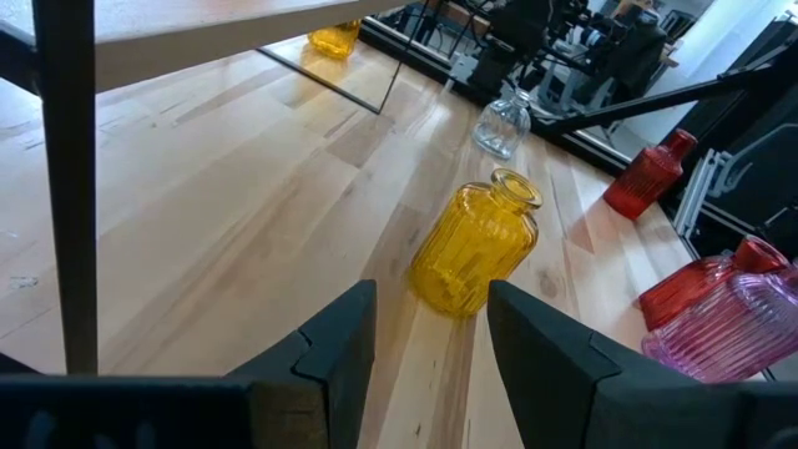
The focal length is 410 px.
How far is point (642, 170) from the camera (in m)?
0.548
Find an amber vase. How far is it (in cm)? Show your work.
Location: (480, 241)
Edge pixels: (436, 308), (521, 178)
Apparent size = sqrt((521 - 436)**2 + (308 - 178)**2) = 155 px
Real size ~ 10.3 cm
Depth = focal length * real size / apparent size = 410 * 10.3 / 155 = 27.2 cm
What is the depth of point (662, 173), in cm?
53.3
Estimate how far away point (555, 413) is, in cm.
7.1
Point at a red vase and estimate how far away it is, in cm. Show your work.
Location: (652, 172)
Edge pixels: (637, 157), (667, 187)
Apparent size = sqrt((667 - 637)**2 + (187 - 157)**2) = 42 px
Real size ~ 5.6 cm
Depth = focal length * real size / apparent size = 410 * 5.6 / 42 = 54.7 cm
